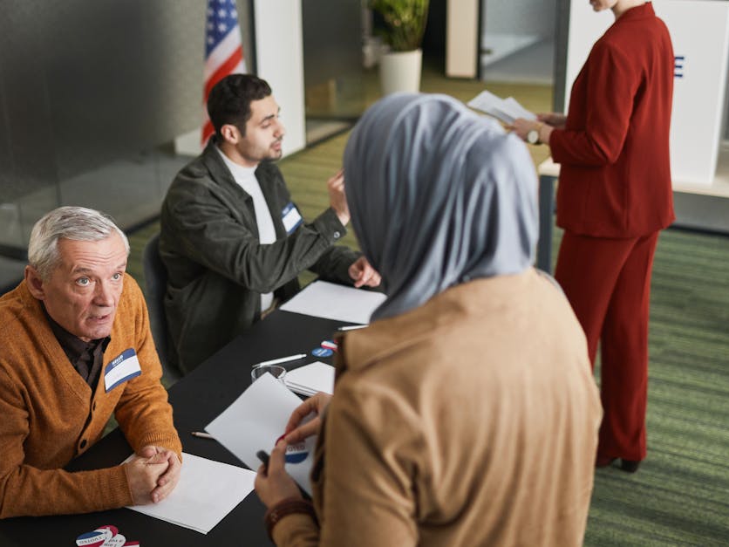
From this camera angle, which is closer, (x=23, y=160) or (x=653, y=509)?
(x=653, y=509)

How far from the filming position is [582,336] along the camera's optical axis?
47.2 inches

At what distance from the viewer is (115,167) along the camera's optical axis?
5222 mm

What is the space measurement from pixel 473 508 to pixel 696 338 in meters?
3.38

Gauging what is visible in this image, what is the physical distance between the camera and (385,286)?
113 centimetres

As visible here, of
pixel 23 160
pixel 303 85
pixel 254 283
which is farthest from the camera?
pixel 303 85

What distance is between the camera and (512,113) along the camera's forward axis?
3.35 m

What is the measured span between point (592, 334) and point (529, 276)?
203 cm

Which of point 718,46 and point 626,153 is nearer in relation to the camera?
point 626,153

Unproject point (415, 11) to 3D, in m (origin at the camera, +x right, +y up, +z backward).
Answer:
(0.44, 2.24, -7.77)

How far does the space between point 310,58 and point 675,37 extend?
364 cm

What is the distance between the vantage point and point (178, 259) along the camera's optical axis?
108 inches

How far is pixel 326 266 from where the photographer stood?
2844mm

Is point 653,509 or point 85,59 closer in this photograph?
point 653,509

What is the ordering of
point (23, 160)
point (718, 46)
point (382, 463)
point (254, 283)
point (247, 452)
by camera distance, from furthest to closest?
1. point (23, 160)
2. point (718, 46)
3. point (254, 283)
4. point (247, 452)
5. point (382, 463)

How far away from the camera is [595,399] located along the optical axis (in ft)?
3.92

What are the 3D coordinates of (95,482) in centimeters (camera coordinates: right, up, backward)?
(-52, -40, -173)

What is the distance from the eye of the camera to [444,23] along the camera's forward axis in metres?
9.91

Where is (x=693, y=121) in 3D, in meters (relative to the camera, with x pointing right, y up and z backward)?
(1.33, 0.61, -3.68)

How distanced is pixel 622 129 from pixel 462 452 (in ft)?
6.28

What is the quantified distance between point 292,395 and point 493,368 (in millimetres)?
920

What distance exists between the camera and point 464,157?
1032mm

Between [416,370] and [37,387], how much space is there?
42.8 inches
